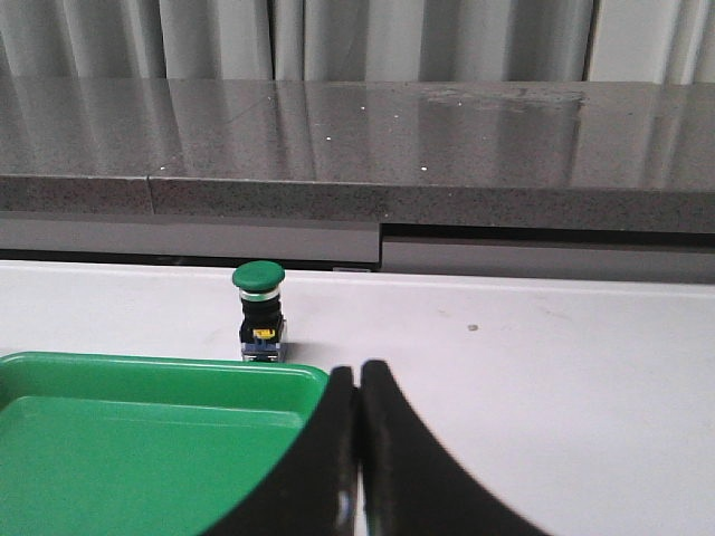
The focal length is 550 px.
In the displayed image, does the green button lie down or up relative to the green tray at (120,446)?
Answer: up
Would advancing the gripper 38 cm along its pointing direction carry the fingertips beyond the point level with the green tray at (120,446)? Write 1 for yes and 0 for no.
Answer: 1
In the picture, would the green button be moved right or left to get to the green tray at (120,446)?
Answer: left
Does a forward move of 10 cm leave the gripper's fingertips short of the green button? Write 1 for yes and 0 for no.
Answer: 1
